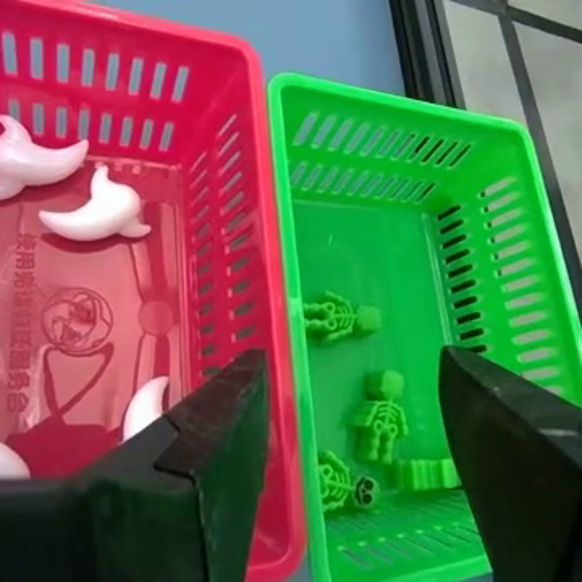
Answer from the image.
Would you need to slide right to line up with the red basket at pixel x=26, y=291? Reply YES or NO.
NO.

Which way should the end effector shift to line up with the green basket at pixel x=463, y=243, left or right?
From what I can see, right.

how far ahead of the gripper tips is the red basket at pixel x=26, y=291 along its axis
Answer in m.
The red basket at pixel x=26, y=291: 0.059 m.

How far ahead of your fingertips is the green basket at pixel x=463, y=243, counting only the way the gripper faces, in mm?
Approximately 123 mm.

